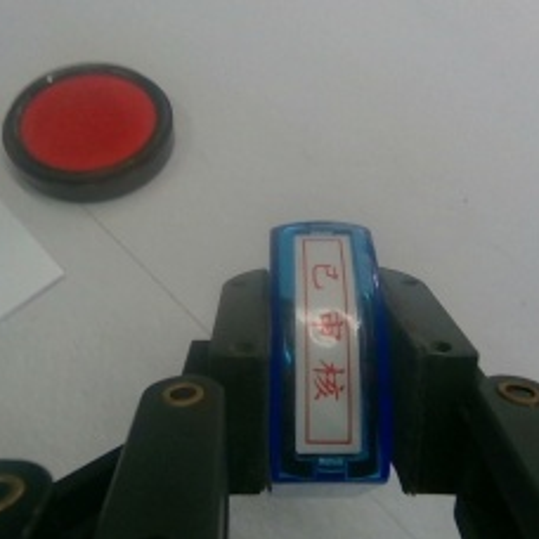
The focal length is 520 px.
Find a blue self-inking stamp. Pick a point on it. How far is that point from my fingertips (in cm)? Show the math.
Where the fingertips would meet: at (313, 312), depth: about 11.2 cm
Blue self-inking stamp: at (332, 417), depth: about 8.6 cm
Forward = object depth - fingertip depth = 8.6 - 11.2 = -2.6 cm
Right of the fingertips: about 0.1 cm
Down from the fingertips: about 1.6 cm
Total distance = sqrt(forward^2 + right^2 + down^2) = sqrt((-2.6)^2 + 0.1^2 + 1.6^2) = 3.1 cm
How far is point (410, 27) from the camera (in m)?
0.272
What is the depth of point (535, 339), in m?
0.190
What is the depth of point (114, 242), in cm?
20.0
